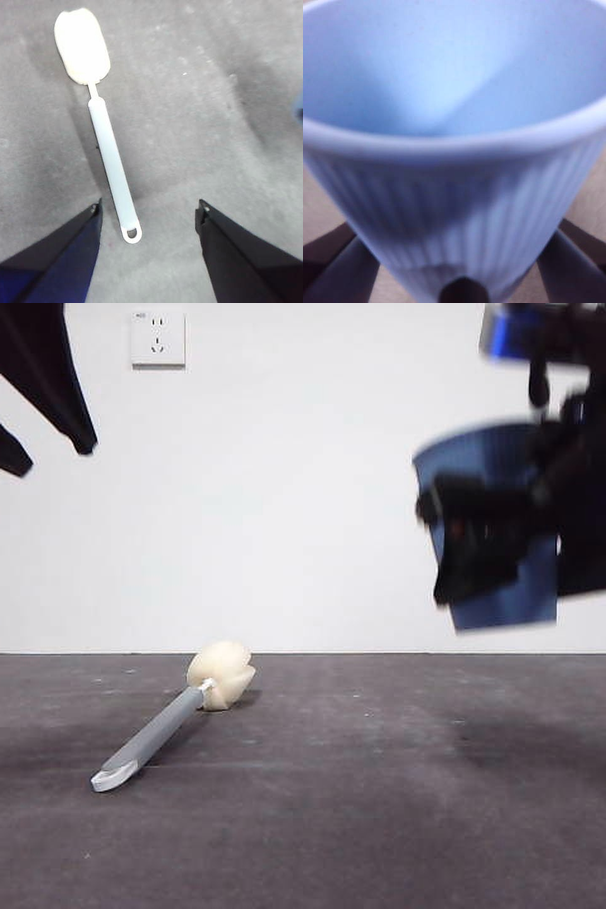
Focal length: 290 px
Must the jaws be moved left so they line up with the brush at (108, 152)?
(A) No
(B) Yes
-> (B) Yes
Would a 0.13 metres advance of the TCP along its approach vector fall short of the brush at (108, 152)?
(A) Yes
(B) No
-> (A) Yes
